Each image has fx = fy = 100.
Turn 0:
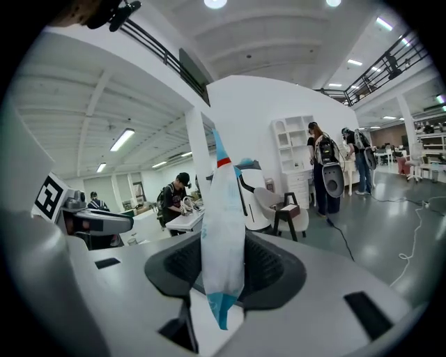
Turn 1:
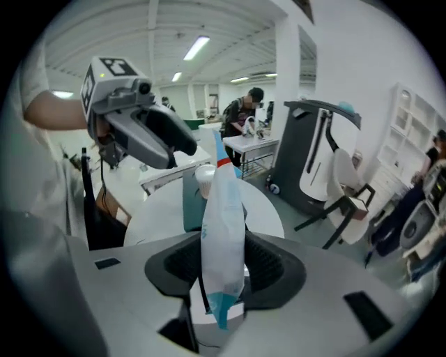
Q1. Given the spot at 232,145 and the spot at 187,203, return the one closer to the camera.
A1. The spot at 187,203

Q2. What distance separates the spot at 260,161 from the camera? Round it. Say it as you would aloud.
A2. Six feet

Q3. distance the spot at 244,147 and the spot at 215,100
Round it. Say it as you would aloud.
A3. Nineteen feet

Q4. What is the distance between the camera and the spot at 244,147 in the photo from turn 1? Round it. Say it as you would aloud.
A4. Four feet

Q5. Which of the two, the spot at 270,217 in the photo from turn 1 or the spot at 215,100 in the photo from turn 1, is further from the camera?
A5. The spot at 215,100 in the photo from turn 1

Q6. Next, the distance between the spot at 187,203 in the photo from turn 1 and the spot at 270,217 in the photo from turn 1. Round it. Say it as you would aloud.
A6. One foot

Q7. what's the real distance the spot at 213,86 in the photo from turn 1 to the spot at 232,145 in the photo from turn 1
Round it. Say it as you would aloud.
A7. Nineteen feet

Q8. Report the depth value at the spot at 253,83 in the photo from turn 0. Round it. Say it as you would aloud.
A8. Seven feet

